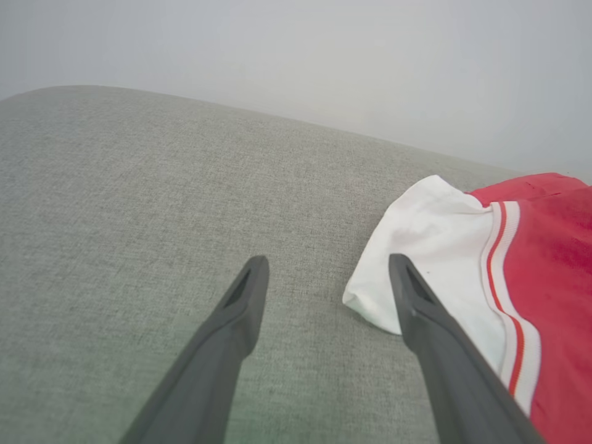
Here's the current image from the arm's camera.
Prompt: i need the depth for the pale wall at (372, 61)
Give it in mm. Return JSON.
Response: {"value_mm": 442}

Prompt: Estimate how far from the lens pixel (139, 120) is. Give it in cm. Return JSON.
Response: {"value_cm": 30.5}

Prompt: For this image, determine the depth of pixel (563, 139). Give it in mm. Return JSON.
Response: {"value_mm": 482}

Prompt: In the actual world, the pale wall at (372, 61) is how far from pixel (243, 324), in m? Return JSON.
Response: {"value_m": 0.469}

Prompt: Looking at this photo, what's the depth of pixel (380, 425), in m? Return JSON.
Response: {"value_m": 0.127}

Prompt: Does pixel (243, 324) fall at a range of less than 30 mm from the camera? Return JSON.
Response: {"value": false}

